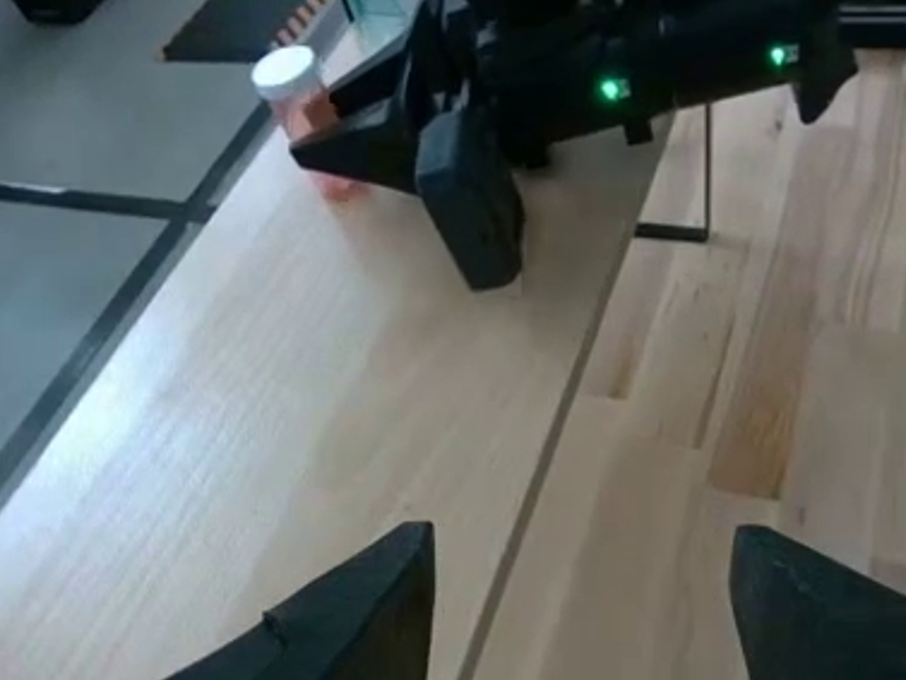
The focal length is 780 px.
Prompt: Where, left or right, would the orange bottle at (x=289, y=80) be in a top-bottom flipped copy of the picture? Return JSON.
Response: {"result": "left"}

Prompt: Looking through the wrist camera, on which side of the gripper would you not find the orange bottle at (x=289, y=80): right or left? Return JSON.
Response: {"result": "right"}

